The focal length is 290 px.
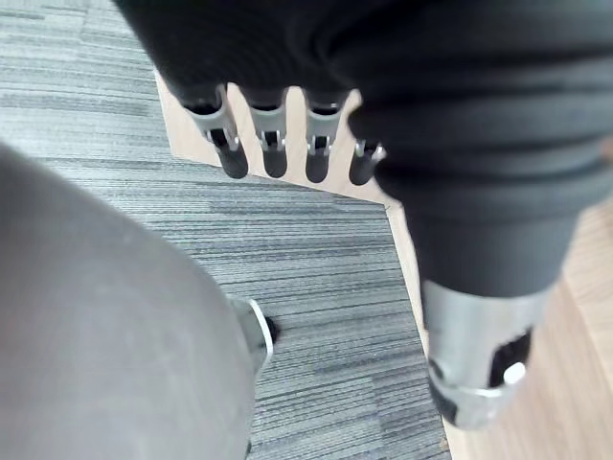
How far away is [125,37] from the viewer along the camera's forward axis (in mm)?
584

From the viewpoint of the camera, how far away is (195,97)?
0.085 meters

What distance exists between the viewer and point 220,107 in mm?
101

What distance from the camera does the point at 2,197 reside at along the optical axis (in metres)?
0.054

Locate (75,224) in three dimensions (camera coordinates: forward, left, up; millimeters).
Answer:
(66, 54, 3)

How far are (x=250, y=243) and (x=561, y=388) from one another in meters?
0.539

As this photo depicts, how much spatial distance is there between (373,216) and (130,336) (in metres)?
0.557

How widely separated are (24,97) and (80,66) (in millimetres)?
111

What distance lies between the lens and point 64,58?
0.527m

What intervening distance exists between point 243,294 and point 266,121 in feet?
1.229

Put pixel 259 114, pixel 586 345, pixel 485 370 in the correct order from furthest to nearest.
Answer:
pixel 586 345
pixel 259 114
pixel 485 370

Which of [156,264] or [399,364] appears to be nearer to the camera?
[156,264]

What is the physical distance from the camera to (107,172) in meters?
0.473

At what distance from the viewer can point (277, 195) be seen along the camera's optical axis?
54.8 cm

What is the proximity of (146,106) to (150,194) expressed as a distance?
183 mm

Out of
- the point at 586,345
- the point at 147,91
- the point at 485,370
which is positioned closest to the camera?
the point at 485,370

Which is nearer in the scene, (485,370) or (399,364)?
(485,370)

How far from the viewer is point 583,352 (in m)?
0.474

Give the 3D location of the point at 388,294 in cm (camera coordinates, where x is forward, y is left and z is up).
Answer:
(54.2, -13.9, -10.7)

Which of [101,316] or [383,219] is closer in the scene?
[101,316]

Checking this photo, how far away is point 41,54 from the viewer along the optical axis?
1.697ft

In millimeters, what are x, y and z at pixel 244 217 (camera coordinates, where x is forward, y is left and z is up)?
(513, 123, 37)

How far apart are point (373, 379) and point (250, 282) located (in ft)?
0.846
